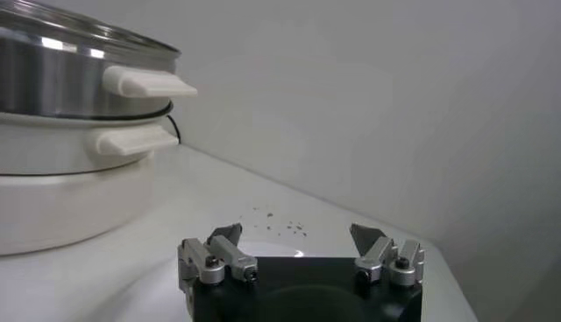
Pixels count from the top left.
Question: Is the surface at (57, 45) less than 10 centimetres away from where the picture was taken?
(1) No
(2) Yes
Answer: 1

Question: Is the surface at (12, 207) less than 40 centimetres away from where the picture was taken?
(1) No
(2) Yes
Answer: 2

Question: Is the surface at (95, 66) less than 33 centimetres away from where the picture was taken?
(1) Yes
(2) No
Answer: 1

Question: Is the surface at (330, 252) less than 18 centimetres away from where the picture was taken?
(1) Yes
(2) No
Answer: 2

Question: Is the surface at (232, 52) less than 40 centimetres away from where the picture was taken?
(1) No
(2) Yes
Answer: 1

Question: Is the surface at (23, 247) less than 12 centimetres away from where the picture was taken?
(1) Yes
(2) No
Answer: 2

